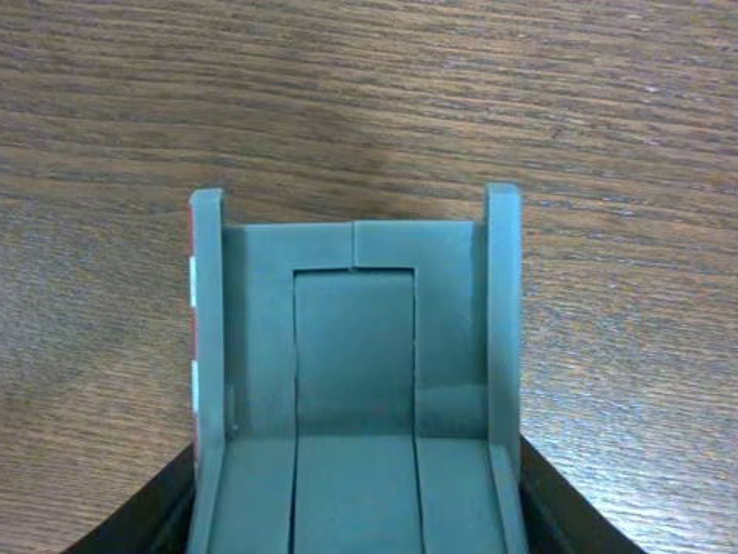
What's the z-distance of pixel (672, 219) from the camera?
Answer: 13.9 cm
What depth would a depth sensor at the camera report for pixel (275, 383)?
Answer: 7.4 cm
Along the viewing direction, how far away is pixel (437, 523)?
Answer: 6.8 cm
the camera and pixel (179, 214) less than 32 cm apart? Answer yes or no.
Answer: yes
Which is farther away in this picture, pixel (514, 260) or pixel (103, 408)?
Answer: pixel (103, 408)
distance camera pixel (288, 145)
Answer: 13.5 cm
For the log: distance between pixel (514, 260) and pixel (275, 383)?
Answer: 4.0 cm
